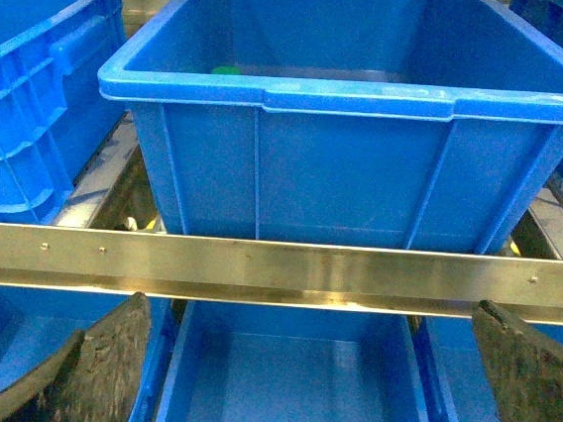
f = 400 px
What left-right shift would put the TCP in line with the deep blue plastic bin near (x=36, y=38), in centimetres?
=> 21.4 centimetres left
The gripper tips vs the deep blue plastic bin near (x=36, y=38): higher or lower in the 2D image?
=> lower
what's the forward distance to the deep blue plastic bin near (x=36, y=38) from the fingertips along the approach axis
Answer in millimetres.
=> ~298 millimetres
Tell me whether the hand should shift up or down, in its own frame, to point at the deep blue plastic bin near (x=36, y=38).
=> up
